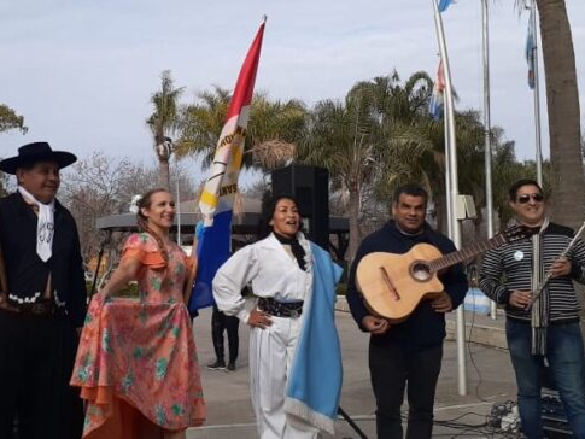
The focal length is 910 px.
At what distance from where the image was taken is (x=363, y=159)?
36896 millimetres

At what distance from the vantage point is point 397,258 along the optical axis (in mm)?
5797

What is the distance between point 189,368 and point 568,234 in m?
2.72

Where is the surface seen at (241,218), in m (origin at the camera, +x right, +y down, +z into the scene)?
(-1.67, -0.02, 30.02)

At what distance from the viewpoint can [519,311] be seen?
623 centimetres

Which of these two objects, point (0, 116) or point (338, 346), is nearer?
point (338, 346)

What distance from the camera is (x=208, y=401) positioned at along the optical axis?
9376mm

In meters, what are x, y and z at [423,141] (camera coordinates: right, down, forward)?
(5.42, -3.22, 38.15)

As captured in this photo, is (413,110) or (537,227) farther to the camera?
(413,110)

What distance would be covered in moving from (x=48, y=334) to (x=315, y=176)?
389 centimetres

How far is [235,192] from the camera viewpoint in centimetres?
787

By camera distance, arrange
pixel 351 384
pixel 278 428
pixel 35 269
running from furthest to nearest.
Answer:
pixel 351 384 → pixel 278 428 → pixel 35 269

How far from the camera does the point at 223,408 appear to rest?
8.87 metres

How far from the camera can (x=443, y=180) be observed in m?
43.3

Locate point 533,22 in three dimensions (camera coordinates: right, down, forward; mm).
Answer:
(5964, -4891, 23069)

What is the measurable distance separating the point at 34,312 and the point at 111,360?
63cm

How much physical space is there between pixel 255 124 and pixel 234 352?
24152 mm

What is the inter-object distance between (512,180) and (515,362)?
4276cm

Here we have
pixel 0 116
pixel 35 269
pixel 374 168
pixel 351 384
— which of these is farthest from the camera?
pixel 0 116

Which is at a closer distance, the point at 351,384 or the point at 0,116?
the point at 351,384

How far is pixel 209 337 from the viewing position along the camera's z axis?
1748 centimetres

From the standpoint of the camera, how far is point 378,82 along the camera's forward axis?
39.4 meters

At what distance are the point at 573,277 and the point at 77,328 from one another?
330cm
